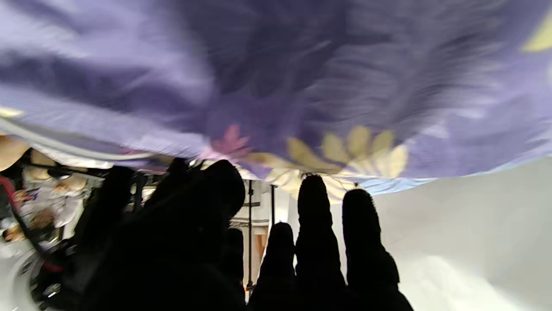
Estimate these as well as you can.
<question>Check which of pixel (37, 254) and pixel (386, 239) is farther from the camera.</question>
<answer>pixel (386, 239)</answer>
<question>From where this photo was taken, how far away is pixel (486, 204)? Give it in mm. A rough figure will do. Say it as you would aloud.</question>
<answer>four hundred sixty-eight millimetres</answer>
<question>Say which is nearer to the lens: pixel (75, 275) or pixel (431, 234).</question>
<answer>pixel (75, 275)</answer>
<question>In this picture, how far from the camera is pixel (528, 282)? Give it in mm. A rough figure will do. Say it as you would aloud.</question>
<answer>four hundred eight millimetres</answer>
